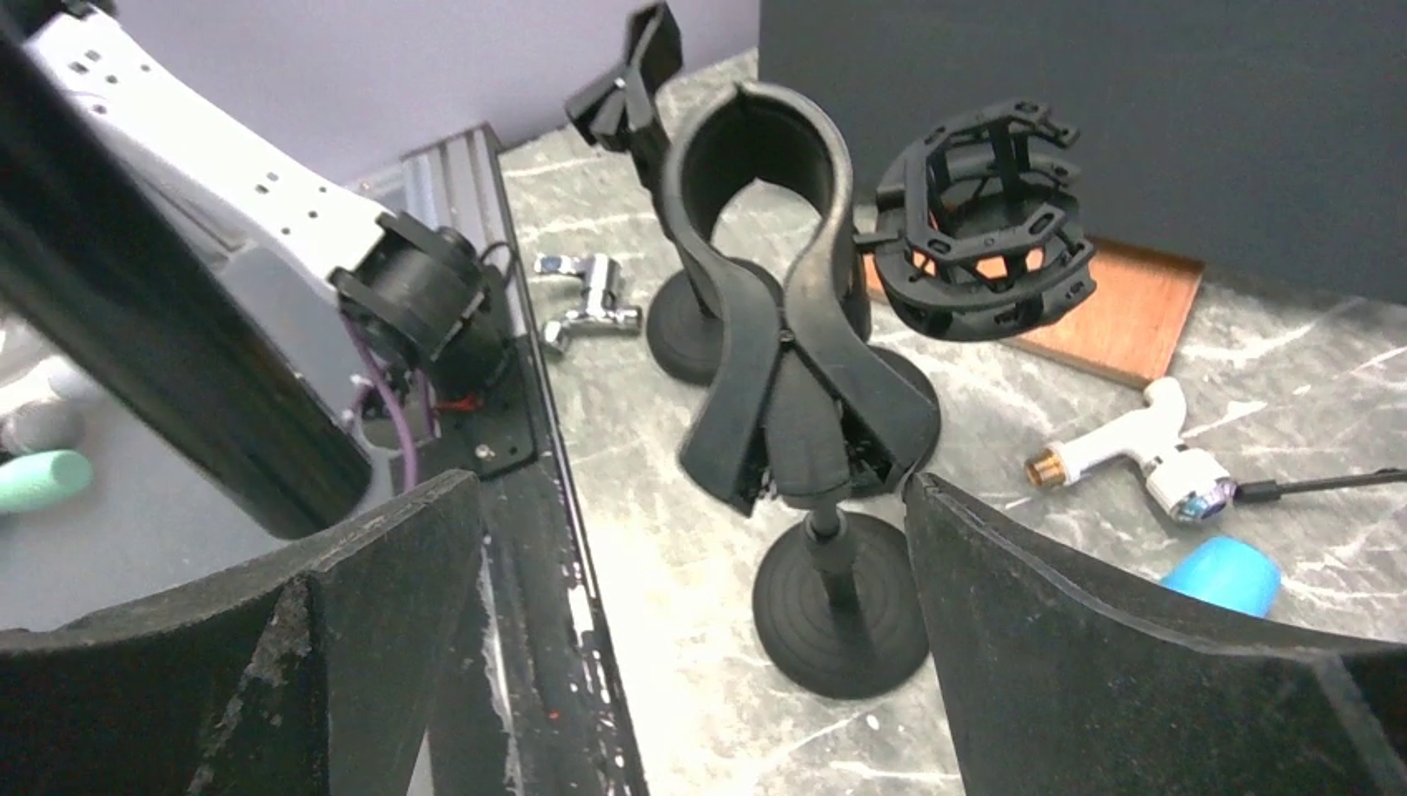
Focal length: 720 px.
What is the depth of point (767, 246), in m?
0.58
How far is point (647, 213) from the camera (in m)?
0.63
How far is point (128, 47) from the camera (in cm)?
40.6
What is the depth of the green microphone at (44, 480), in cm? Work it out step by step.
Physical span ≈ 4.5 cm
Edge pixels: (41, 452), (48, 507)
Apparent span = √((48 − 41)² + (507 − 452)²) = 55 px
Distance from the camera = focal length × physical span / apparent span = 720 × 4.5 / 55 = 58.9 cm
